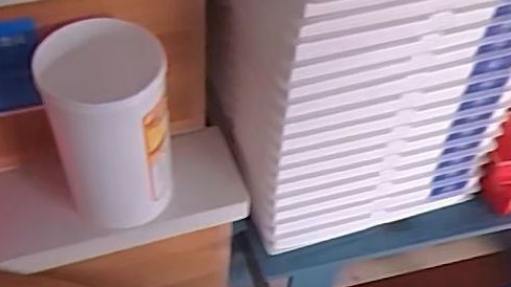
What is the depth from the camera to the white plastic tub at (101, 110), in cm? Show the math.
Opposite edges: (84, 19), (149, 223)
Physical size parallel to the image plane ≈ 23.4 cm
Apparent size = √((149 − 84)² + (223 − 19)²) = 214 px
Focal length ≈ 610 px
Depth = focal length × physical size ÷ apparent size = 610 × 23.4 ÷ 214 = 66.7 cm
